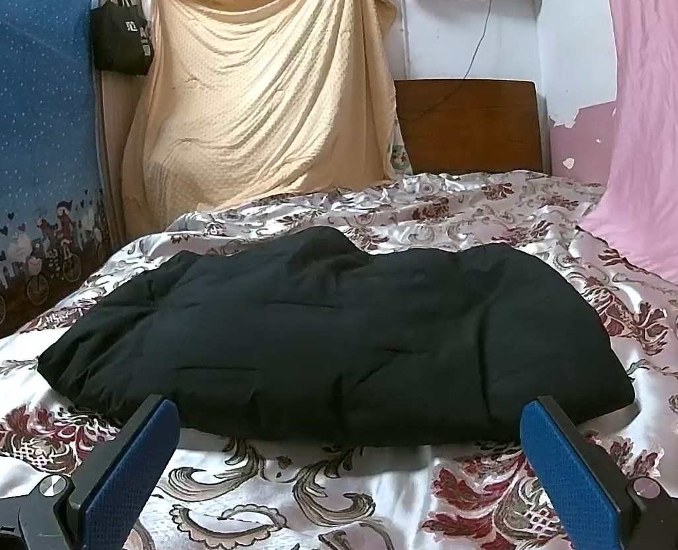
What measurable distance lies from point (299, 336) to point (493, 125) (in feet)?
6.148

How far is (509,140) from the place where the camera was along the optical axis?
1.816 meters

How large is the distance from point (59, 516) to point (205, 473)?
0.779ft

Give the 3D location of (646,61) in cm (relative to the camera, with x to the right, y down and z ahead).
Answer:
(74.9, -53.3, 68.3)

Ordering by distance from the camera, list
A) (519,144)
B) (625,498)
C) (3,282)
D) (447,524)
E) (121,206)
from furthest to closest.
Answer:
(519,144) > (121,206) > (3,282) > (447,524) > (625,498)

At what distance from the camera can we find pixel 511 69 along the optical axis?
1765 mm

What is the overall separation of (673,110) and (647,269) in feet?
1.401

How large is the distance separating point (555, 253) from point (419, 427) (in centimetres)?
51.1

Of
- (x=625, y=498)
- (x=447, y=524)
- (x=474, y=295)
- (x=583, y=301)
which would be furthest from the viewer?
(x=474, y=295)

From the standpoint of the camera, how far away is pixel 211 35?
5.471ft

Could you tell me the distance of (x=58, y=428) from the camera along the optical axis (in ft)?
0.931

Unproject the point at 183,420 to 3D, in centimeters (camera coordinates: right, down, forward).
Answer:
(-12.7, 11.8, 30.0)

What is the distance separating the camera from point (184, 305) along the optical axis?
0.364 meters

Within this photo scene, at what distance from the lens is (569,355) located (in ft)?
0.858

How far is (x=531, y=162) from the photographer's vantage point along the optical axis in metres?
1.825

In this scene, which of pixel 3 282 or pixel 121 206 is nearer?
pixel 3 282

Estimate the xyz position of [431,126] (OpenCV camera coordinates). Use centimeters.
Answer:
(44.4, -71.8, 184.5)

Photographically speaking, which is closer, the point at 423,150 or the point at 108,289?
the point at 108,289

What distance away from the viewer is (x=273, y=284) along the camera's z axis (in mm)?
350

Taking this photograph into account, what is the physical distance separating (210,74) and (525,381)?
185.0cm

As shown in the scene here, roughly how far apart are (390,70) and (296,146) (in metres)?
0.695

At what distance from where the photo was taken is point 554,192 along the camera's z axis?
4.179 feet

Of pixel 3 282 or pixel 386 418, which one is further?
pixel 3 282
